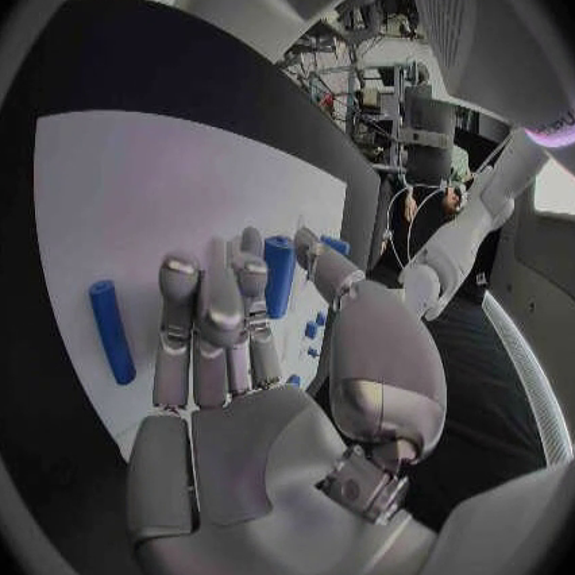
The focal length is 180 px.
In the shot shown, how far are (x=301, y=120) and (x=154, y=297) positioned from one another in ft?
0.664

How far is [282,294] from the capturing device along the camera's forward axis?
165 millimetres

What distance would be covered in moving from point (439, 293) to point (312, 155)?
0.343 m

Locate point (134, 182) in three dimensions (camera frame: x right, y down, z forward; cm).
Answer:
(-8.6, -4.7, 7.4)

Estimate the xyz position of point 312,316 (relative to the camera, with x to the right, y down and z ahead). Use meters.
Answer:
(0.045, 0.042, 0.325)

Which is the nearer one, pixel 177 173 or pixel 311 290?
pixel 177 173

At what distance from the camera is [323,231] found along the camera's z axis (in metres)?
0.276

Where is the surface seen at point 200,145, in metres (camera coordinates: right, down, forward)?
(-0.058, -0.077, 0.100)

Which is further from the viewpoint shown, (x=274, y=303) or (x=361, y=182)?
(x=361, y=182)

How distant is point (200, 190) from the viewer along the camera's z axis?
0.360 feet

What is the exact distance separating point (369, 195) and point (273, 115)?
44.1 centimetres

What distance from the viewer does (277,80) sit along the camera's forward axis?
130 mm

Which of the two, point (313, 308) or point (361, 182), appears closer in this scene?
point (313, 308)

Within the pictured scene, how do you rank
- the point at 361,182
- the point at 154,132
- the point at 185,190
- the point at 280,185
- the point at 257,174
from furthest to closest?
the point at 361,182 → the point at 280,185 → the point at 257,174 → the point at 185,190 → the point at 154,132

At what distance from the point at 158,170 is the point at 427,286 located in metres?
0.427

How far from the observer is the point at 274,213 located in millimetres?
176

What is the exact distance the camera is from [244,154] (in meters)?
0.130

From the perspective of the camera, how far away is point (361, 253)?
556 mm

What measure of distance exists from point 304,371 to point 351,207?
0.997ft

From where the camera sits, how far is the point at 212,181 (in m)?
0.115

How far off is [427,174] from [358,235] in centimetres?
90.1

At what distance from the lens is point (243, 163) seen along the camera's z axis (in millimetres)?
132

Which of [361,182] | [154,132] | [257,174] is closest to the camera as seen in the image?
[154,132]
